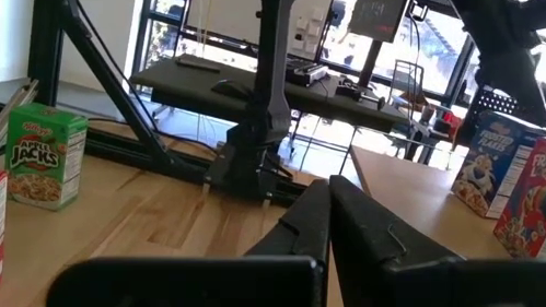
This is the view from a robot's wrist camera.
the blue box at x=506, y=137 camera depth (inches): 16.4
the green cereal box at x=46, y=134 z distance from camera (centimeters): 42.6
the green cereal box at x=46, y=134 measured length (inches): 5.0
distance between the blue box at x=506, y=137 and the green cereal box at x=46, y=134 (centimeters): 55.0
